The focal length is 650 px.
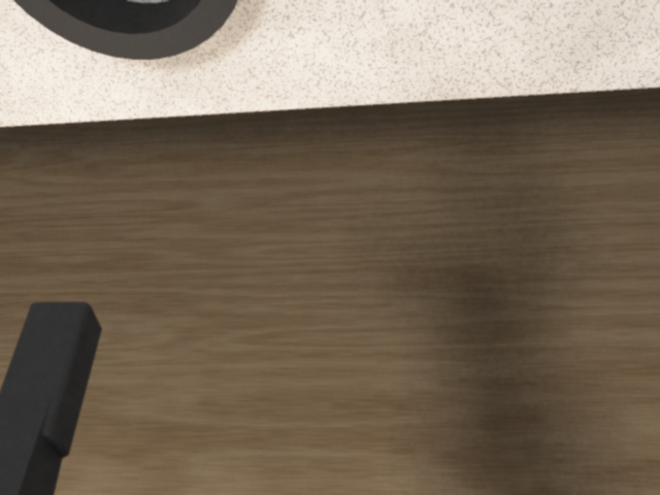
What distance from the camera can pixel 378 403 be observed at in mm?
528

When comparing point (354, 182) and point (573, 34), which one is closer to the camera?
point (573, 34)

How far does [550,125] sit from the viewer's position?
0.724 meters

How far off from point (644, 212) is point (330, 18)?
1.533 feet

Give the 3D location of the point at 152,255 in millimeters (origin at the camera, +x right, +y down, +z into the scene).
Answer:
(-182, 8, 667)

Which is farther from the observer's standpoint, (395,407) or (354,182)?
(354,182)

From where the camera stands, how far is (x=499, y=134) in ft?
2.375

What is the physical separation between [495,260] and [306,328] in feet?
0.614

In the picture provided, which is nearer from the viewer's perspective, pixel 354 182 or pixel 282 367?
pixel 282 367

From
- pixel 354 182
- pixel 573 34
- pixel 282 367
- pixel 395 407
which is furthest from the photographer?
pixel 354 182

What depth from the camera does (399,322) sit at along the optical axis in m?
0.577

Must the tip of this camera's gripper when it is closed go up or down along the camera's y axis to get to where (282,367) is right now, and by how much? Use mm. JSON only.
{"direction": "down", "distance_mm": 92}

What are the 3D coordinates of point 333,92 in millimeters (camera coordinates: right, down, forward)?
(2, -72, 301)

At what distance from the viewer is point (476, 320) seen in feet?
1.867

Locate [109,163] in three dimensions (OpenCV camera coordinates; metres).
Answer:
(-0.261, -0.100, 0.774)

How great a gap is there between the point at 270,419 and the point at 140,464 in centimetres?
10.8

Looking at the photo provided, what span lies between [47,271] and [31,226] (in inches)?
3.09

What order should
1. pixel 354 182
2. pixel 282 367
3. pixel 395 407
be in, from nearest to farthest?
1. pixel 395 407
2. pixel 282 367
3. pixel 354 182

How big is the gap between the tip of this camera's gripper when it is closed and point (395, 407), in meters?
0.434

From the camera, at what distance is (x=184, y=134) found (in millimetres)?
793

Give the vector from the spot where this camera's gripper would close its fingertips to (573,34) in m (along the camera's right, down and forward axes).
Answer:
(0.091, -0.100, 0.163)

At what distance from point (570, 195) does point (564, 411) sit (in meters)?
0.239

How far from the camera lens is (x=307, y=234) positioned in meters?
0.660

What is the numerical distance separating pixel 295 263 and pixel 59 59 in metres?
0.365

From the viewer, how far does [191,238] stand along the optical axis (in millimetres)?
676

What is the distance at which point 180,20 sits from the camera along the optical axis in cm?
25.2
